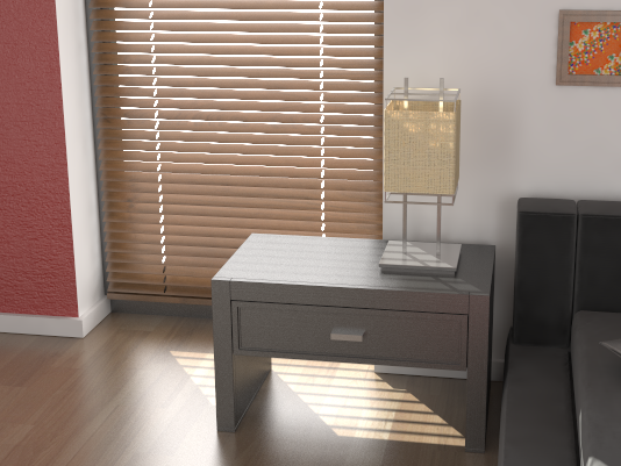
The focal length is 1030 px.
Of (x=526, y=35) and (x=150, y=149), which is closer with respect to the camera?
(x=526, y=35)

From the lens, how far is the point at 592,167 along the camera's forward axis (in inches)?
110

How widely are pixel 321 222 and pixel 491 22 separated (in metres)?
0.90

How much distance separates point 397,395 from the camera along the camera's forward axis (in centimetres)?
293

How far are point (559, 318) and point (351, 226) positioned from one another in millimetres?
801

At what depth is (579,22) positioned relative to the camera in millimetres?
2676

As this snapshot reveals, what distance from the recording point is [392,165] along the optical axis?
2590mm

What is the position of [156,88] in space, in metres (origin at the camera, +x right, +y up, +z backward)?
(-0.49, 0.46, -3.29)

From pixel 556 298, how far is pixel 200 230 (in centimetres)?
122

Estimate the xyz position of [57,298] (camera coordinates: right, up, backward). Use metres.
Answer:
(-0.81, -0.21, -3.36)

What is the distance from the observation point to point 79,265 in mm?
3347

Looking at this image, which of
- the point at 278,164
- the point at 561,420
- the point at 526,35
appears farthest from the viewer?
the point at 278,164

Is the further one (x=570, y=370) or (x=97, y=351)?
(x=97, y=351)

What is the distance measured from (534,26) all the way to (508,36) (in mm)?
72

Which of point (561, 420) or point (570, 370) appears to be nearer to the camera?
point (561, 420)

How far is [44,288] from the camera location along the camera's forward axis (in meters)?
3.36

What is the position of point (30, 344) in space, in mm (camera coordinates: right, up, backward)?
(-886, -352, -3321)

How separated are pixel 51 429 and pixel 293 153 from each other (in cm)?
109

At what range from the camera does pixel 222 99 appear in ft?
10.6

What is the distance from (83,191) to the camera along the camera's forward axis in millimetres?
3340

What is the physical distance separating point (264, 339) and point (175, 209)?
87 cm

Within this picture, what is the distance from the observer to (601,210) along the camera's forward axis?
2.65 m

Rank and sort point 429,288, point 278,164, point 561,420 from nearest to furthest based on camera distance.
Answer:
point 561,420 < point 429,288 < point 278,164
